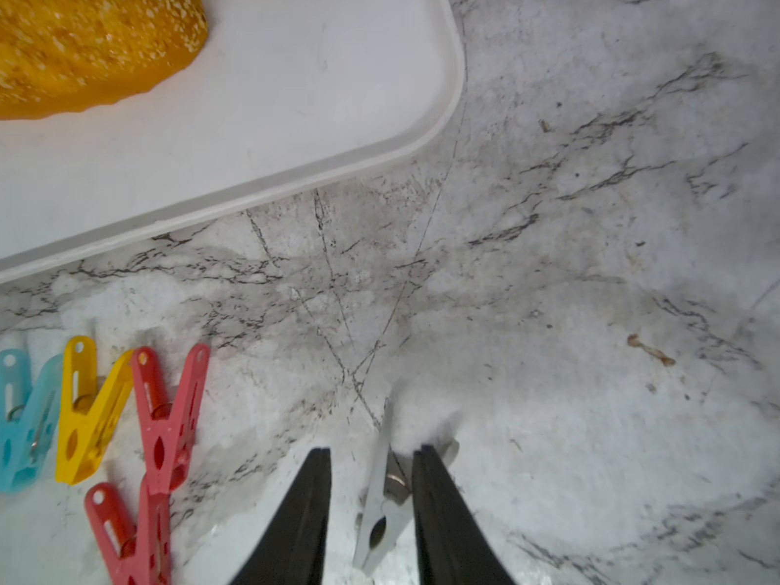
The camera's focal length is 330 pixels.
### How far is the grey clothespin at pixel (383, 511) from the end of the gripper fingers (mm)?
about 51 millimetres

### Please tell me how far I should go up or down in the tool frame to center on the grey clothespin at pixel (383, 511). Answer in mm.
48 millimetres down

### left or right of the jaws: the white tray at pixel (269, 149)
left

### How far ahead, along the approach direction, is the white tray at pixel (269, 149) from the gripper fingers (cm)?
about 9 centimetres

